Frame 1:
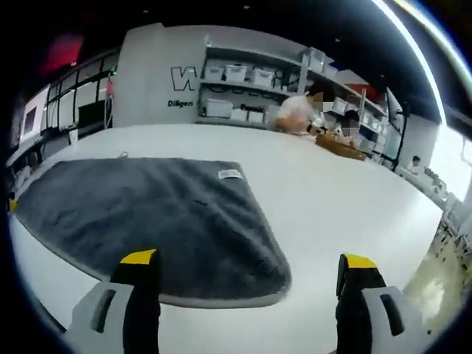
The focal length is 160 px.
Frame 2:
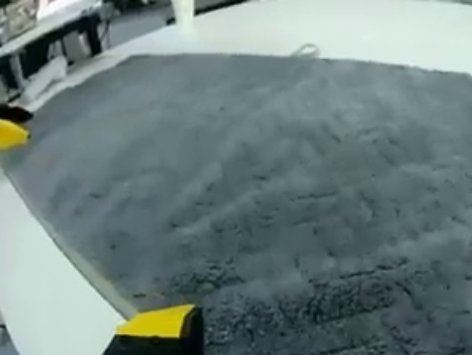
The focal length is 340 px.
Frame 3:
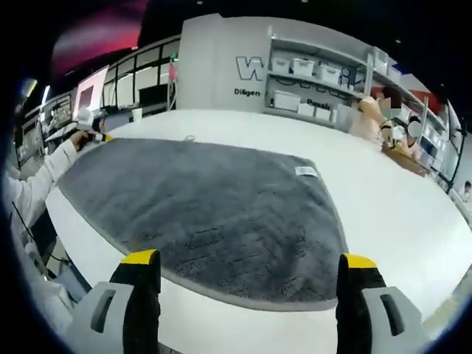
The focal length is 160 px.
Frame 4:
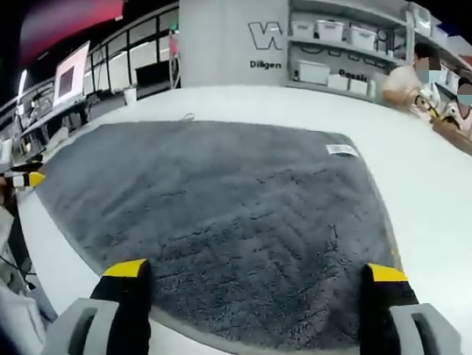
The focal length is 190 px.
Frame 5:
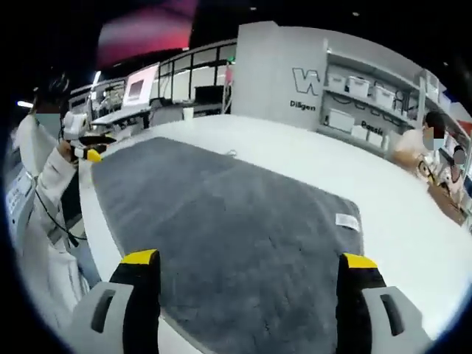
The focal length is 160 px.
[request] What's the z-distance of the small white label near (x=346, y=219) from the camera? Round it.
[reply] 0.23m
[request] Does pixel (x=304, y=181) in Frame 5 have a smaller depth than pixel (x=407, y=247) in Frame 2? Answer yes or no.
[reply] no
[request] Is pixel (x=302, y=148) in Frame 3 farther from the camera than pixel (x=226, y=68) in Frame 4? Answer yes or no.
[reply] no
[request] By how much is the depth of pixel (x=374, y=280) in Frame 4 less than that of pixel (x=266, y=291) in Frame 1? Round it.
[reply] 0.05m
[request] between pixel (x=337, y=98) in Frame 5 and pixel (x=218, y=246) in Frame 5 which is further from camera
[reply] pixel (x=337, y=98) in Frame 5
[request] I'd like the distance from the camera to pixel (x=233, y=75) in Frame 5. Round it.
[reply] 2.52m
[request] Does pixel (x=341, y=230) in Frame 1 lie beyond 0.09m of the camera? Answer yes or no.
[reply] yes
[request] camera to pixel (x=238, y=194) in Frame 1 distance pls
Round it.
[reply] 0.26m
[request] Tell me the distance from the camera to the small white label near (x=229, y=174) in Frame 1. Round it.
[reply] 0.33m
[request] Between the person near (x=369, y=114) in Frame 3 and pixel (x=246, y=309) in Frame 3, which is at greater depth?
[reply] the person near (x=369, y=114) in Frame 3
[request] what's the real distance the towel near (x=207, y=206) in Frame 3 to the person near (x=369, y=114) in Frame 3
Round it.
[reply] 1.42m
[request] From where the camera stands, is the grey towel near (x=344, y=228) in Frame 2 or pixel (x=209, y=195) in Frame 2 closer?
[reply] the grey towel near (x=344, y=228) in Frame 2
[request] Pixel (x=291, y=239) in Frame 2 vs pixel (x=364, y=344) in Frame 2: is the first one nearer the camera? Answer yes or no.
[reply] no
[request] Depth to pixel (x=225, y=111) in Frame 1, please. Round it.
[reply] 2.22m
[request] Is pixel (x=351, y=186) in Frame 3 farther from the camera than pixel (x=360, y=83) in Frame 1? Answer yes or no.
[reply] no
